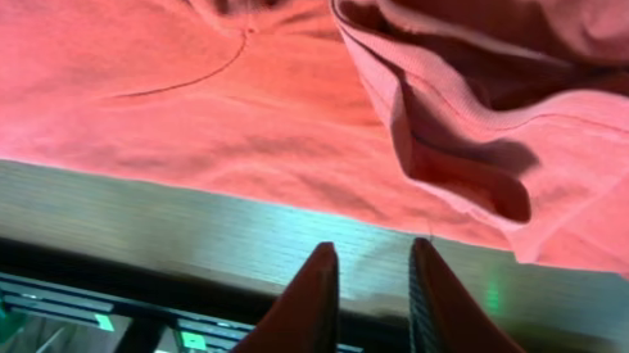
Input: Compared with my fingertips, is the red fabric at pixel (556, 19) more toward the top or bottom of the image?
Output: Top.
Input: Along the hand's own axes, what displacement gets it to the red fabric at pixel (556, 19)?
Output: Right 51mm / up 49mm / forward 45mm.
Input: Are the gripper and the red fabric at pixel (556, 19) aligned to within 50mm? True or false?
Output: False.
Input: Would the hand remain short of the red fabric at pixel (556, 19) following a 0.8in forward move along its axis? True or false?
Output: True.
